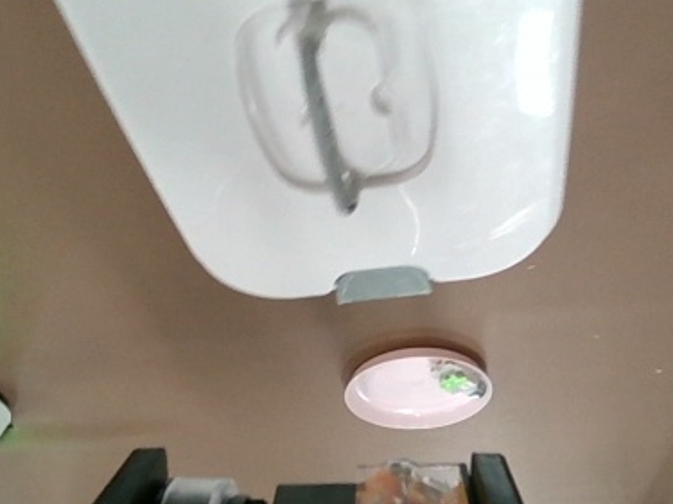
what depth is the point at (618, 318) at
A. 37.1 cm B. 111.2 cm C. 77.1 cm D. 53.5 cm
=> C
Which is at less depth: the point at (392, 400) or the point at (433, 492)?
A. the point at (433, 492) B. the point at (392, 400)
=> A
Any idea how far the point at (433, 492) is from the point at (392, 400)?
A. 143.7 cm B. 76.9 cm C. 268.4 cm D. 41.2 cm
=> B
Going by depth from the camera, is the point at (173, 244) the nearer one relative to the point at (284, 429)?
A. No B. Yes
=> B
